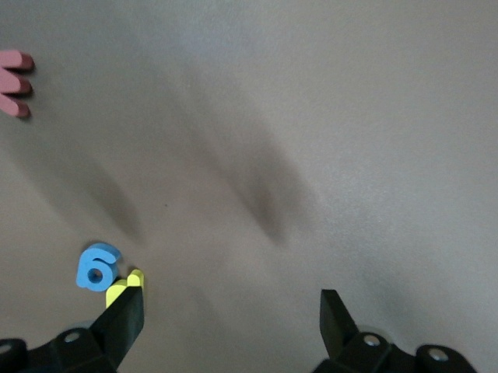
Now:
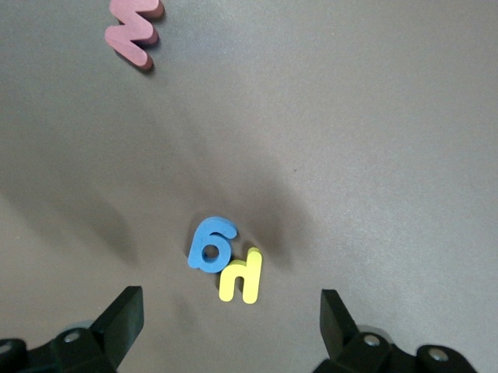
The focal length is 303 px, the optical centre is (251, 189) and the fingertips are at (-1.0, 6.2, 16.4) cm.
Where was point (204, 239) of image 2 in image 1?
[88, 264]
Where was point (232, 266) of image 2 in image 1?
[115, 286]
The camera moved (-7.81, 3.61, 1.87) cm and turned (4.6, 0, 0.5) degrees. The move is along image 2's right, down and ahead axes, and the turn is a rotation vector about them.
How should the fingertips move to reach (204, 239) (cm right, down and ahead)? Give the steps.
In image 1: (88, 264)
Lens distortion: small
With the camera's turn undone = (88, 264) rotated by (-4.6, 0, -0.5) degrees = (85, 292)
Disparity in x = 85 - 204 = -119 px
Pixels from centre = 85 - 251 = -166 px
Depth = (focal length * move right - pixels from centre * move ahead) / disparity = (303 * (-7.81) - (-166) * 1.87) / (-119) = (-2366.43 - (-310.42)) / (-119) = -2056.01 / (-119) = 17.3 cm
Right of the camera = (x - centre x) * depth / focal length = (204 - 251) * 17.3 / 303 = -2.7 cm
Down from the camera = (y - centre y) * depth / focal length = (239 - 189) * 17.3 / 303 = 2.9 cm
Offset = (right, down, depth) - fingertips = (-2.7, 2.9, 17.3) - (-1.0, 6.2, 16.4) = (-1.7, -3.3, 0.9) cm
Would closing now pinch that exact spot? no
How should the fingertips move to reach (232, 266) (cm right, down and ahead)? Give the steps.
In image 1: (115, 286)
Lens distortion: small
With the camera's turn undone = (115, 286) rotated by (-4.6, 0, -0.5) degrees = (112, 315)
Disparity in x = 112 - 232 = -120 px
Pixels from centre = 112 - 251 = -139 px
Depth = (focal length * move right - pixels from centre * move ahead) / disparity = (303 * (-7.81) - (-139) * 1.87) / (-120) = (-2366.43 - (-259.93)) / (-120) = -2106.5 / (-120) = 17.6 cm
Right of the camera = (x - centre x) * depth / focal length = (232 - 251) * 17.6 / 303 = -1.1 cm
Down from the camera = (y - centre y) * depth / focal length = (266 - 189) * 17.6 / 303 = 4.5 cm
Offset = (right, down, depth) - fingertips = (-1.1, 4.5, 17.6) - (-1.0, 6.2, 16.4) = (-0.1, -1.7, 1.2) cm
Would closing now pinch that exact spot? maybe
